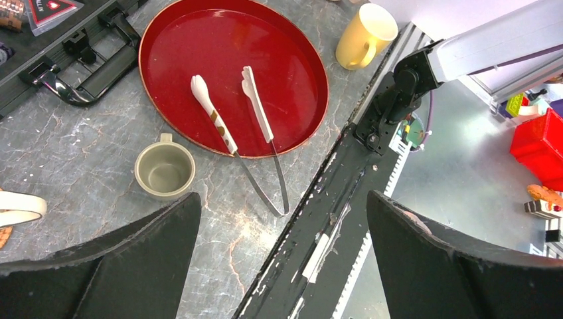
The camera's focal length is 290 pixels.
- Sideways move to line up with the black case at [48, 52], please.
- left by 27.4 cm
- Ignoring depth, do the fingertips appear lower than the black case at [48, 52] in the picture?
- yes
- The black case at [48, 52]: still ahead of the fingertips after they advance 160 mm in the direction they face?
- yes
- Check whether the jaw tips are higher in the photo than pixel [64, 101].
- no
